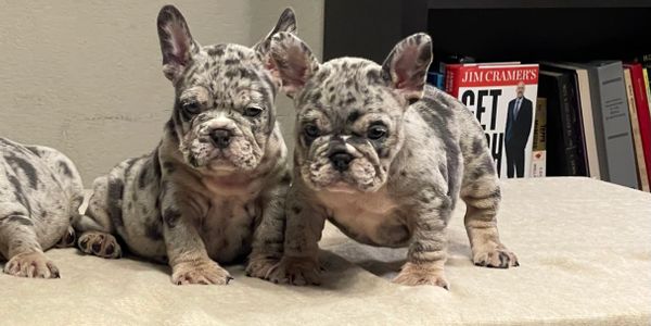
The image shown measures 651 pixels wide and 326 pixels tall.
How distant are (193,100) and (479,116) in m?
1.43

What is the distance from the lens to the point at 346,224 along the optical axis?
2006mm

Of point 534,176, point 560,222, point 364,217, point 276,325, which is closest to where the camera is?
point 276,325

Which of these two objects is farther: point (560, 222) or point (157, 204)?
point (560, 222)

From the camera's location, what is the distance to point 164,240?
2.06 meters

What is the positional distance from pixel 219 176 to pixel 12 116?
1.27 metres

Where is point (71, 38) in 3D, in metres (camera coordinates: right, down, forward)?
(-0.78, -0.38, 3.03)

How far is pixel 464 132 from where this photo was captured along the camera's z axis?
7.19ft

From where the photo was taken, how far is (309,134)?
184 cm

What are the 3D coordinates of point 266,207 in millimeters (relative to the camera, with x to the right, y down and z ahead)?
(-124, 92, 2059)

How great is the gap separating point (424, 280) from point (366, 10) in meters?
1.20

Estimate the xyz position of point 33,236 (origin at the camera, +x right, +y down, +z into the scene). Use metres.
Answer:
(-0.61, 0.15, 2.04)

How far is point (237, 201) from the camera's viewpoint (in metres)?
2.05

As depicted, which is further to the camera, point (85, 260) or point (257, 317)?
point (85, 260)

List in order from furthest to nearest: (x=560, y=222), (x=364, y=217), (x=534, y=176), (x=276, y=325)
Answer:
1. (x=534, y=176)
2. (x=560, y=222)
3. (x=364, y=217)
4. (x=276, y=325)

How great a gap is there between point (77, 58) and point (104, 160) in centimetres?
34

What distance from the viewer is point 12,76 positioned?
300 centimetres

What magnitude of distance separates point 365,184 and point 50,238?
0.79 metres

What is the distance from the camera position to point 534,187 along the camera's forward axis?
3.00 m

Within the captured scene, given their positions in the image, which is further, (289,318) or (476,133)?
(476,133)

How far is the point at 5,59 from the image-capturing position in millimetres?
2975

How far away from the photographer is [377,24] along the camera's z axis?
285 centimetres

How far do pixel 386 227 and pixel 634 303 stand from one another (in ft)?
1.63
